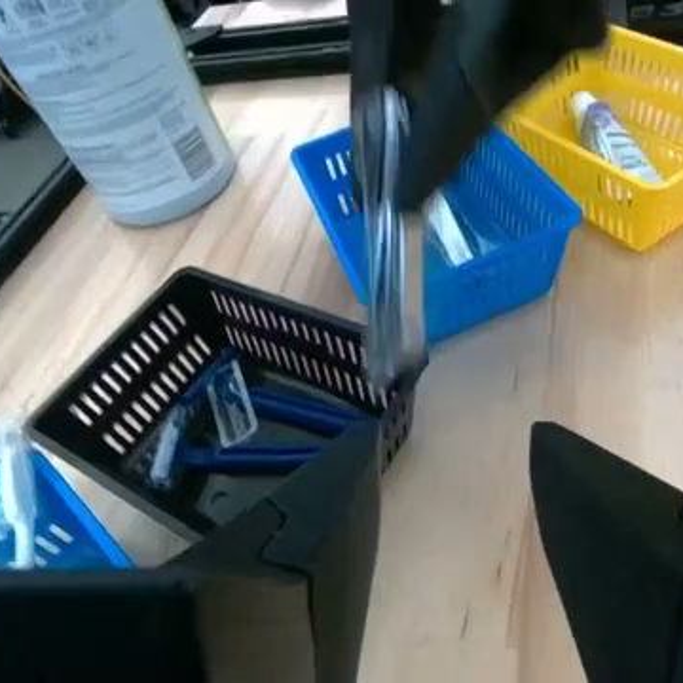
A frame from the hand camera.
**Question:** How far left or right should I steer the arm to line up with the black tray at (202,410) in centimeters? Round it. Reply in plain English.
**Answer:** 11 cm left, approximately.

**Question:** Tell me the along-axis distance from the gripper's tips to the black tray at (202,410). In centimeters, please. Round it. Reply in plain English.
**Answer:** It's 19 cm.

